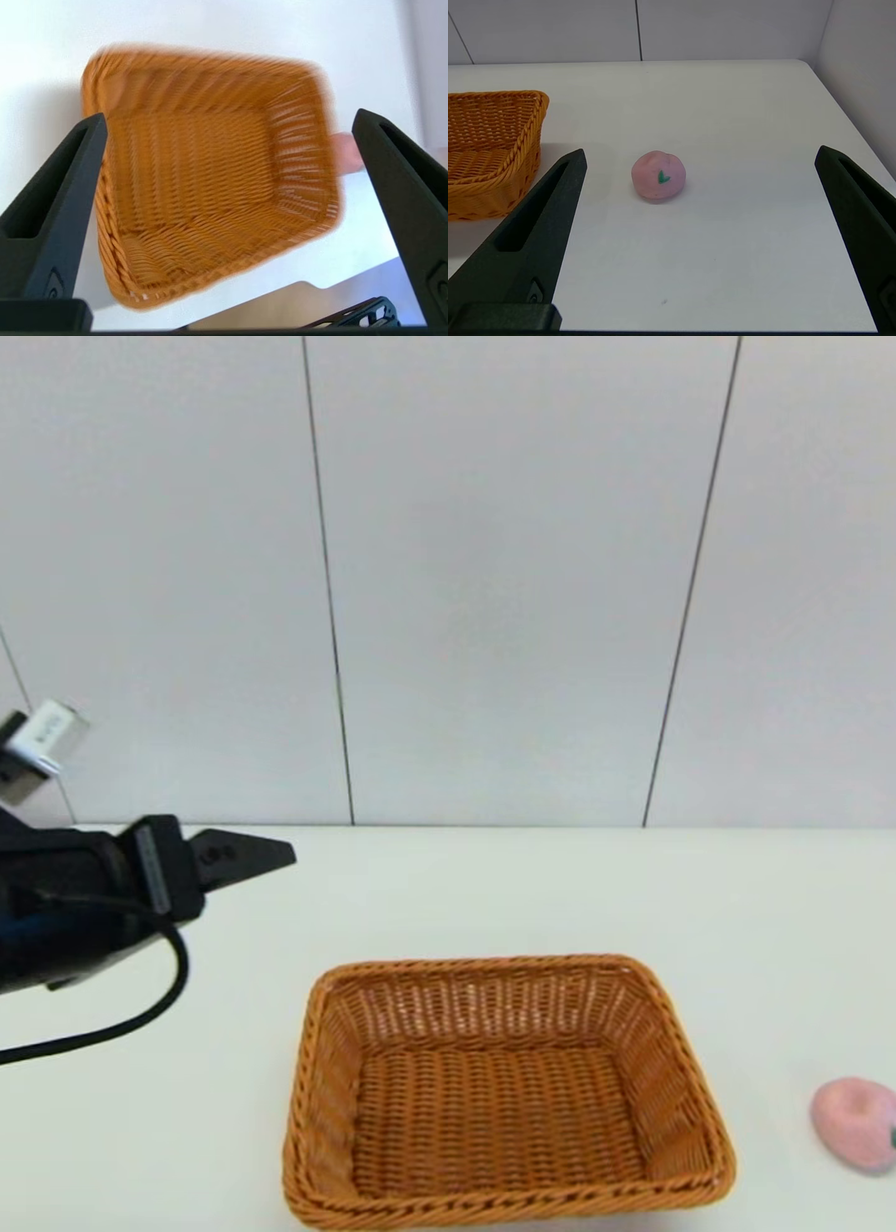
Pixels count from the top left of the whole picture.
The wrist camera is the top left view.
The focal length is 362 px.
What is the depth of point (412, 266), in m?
0.093
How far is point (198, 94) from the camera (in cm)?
39.0
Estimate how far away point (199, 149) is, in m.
0.417
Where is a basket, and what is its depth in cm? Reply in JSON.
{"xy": [208, 168], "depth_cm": 42.1}
